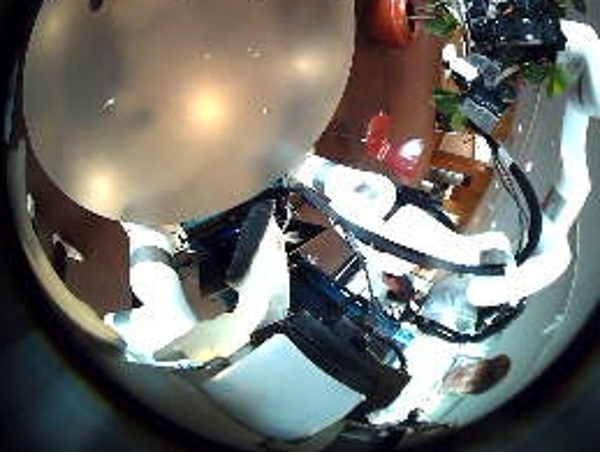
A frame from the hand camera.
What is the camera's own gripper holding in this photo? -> Nothing that can be clearly seen
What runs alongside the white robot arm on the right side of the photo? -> A black cable
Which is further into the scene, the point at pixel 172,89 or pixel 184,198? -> Pixel 184,198
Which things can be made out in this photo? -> White robot arms, black cables, green leaves, a large round pale disc, red objects
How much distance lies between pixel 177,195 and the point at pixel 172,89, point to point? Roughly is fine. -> 194 millimeters
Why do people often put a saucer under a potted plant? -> To catch the water that drains out of the pot.
